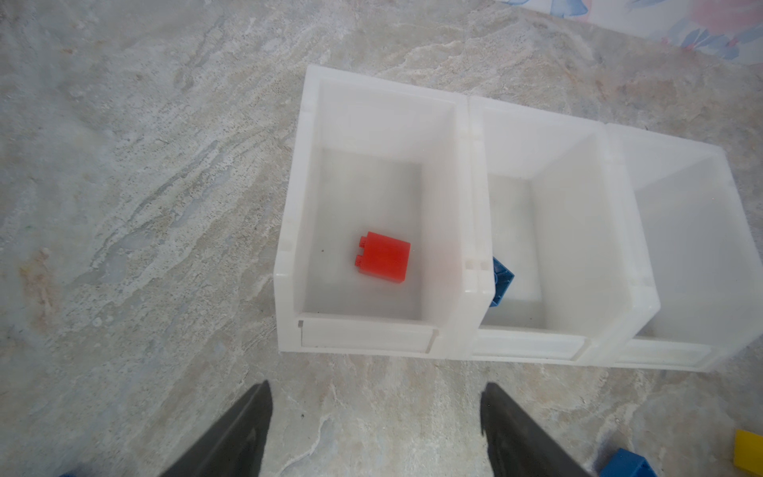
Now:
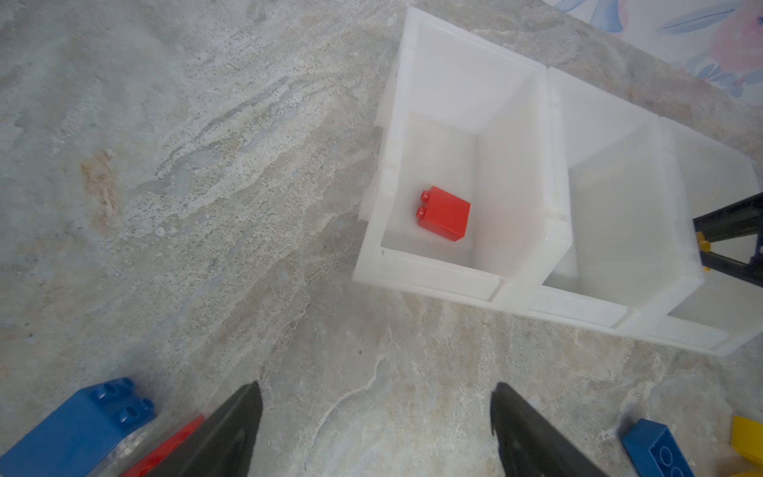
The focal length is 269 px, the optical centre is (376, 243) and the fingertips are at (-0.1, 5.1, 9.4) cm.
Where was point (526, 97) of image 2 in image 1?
[450, 130]
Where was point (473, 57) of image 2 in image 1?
[385, 101]
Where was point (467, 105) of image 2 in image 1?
[398, 141]
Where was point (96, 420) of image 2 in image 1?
out of view
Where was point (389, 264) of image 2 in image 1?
[310, 332]
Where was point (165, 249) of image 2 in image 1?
[102, 339]
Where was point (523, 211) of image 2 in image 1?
[450, 257]
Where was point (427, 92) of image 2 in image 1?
[354, 135]
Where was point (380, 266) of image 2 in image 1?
[301, 336]
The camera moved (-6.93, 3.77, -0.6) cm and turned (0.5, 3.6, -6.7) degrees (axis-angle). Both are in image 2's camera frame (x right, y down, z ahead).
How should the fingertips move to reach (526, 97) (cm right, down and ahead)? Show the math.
In image 1: (450, 130)
Lens distortion: small
Corrected for the turn = (450, 130) rotated by (-0.5, -3.6, 6.7) degrees = (444, 143)
Disparity in x = 444 − 526 = -82 px
Pixels from centre = 444 − 376 = 68 px
Depth = (focal length × move right − pixels from centre × move ahead) / disparity = (269 × (-6.93) − 68 × (-0.6)) / (-82) = (-1864.17 − (-40.8)) / (-82) = -1823.37 / (-82) = 22.2 cm
Right of the camera ≈ 12.5 cm
Down from the camera ≈ -11.3 cm
Offset = (right, down, depth) − fingertips = (12.5, -11.3, 22.2) − (-0.1, 5.1, 9.4) = (12.6, -16.4, 12.8) cm
Between the fingers? no
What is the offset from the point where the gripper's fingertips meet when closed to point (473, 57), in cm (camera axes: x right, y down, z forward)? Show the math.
In image 1: (385, 101)
Lens distortion: small
Corrected for the turn = (385, 101) rotated by (-0.5, -3.6, 6.7) degrees = (384, 105)
Disparity in x = 384 − 473 = -89 px
Pixels from centre = 384 − 376 = 8 px
Depth = (focal length × move right − pixels from centre × move ahead) / disparity = (269 × (-6.93) − 8 × (-0.6)) / (-89) = (-1864.17 − (-4.8)) / (-89) = -1859.37 / (-89) = 20.9 cm
Right of the camera ≈ 7.6 cm
Down from the camera ≈ -13.6 cm
Offset = (right, down, depth) − fingertips = (7.6, -13.6, 20.9) − (-0.1, 5.1, 9.4) = (7.7, -18.7, 11.5) cm
Between the fingers? no
